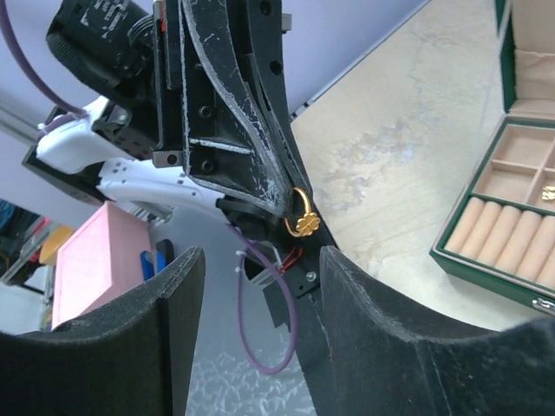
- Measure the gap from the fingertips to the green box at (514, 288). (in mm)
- about 277 millimetres
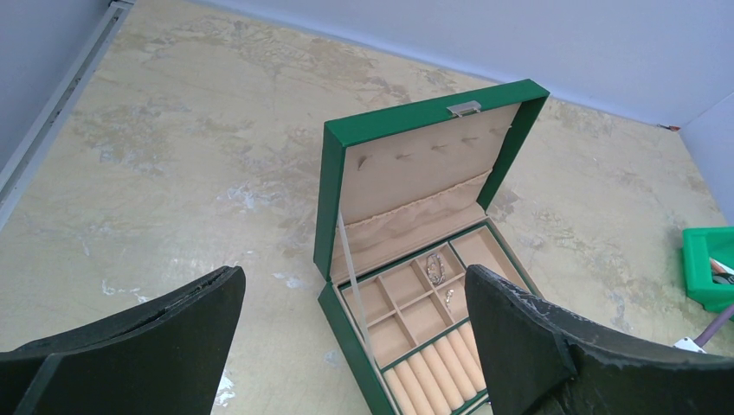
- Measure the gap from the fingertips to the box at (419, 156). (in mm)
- about 210 millimetres
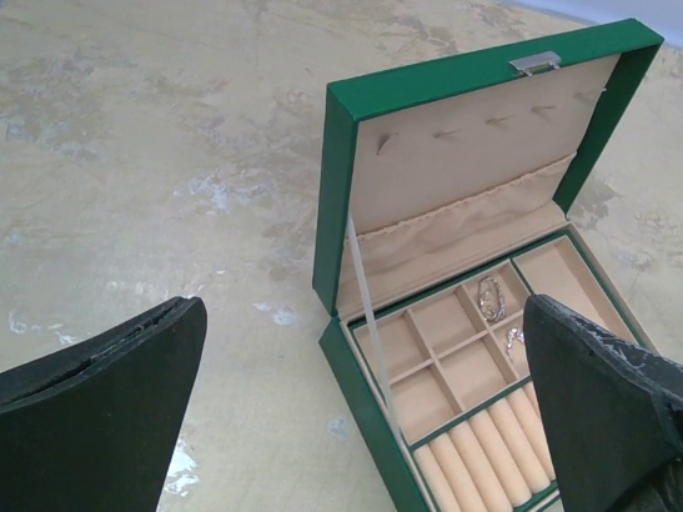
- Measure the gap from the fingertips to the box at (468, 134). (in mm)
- about 205 millimetres
